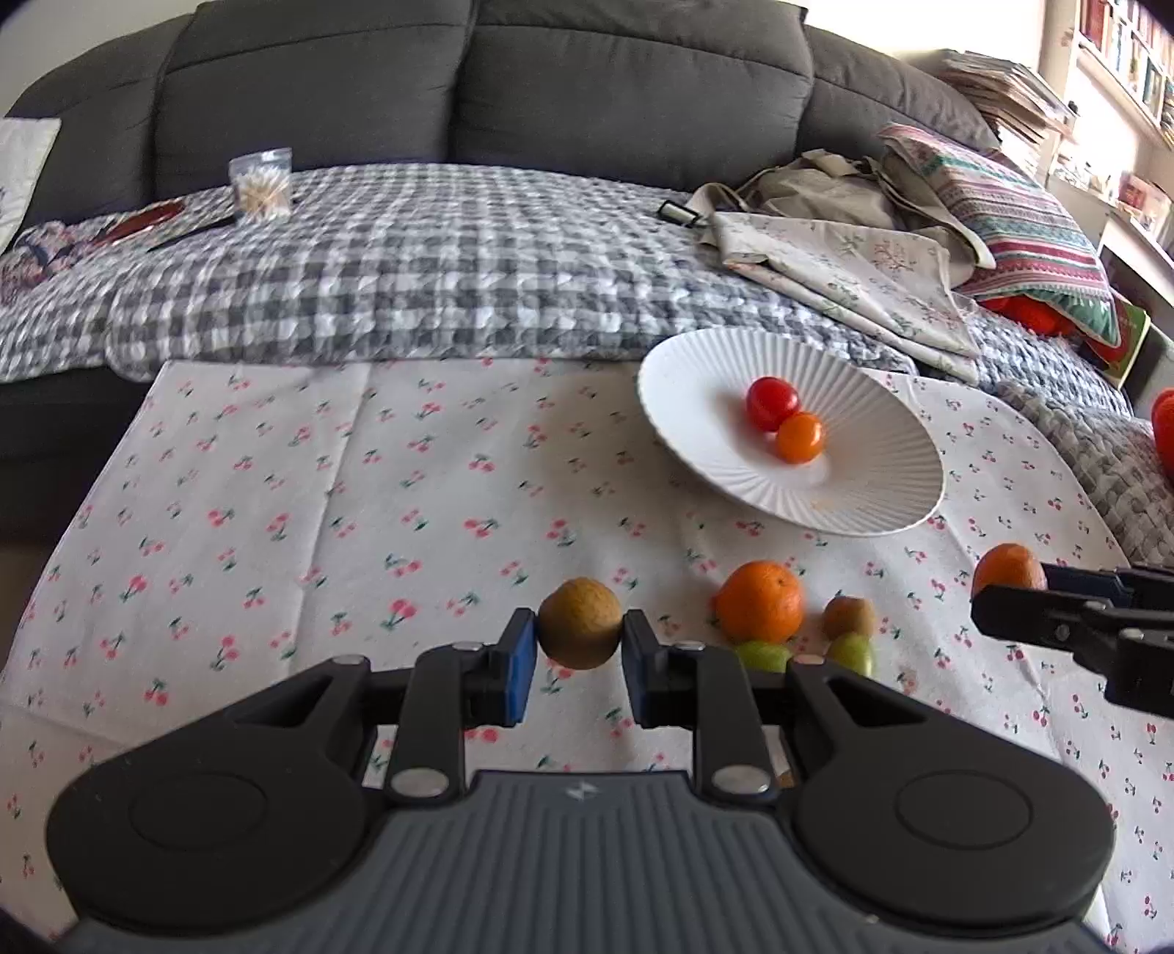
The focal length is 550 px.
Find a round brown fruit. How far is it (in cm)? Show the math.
Location: (580, 622)
Edge pixels: (570, 669), (587, 578)
Size in the image = √((587 − 570)² + (669 − 578)²) = 93 px
True size ≈ 2.6 cm
Distance from the camera = focal length × true size ÷ size in the image = 550 × 2.6 ÷ 93 = 15.4 cm
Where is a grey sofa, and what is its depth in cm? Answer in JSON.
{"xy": [478, 81], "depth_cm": 70.2}
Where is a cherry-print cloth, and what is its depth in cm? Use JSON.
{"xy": [367, 514], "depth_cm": 28.7}
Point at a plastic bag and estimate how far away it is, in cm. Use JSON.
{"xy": [261, 182], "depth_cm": 44.7}
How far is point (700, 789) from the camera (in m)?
0.060
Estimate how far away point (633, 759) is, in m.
0.205
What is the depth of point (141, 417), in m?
0.314
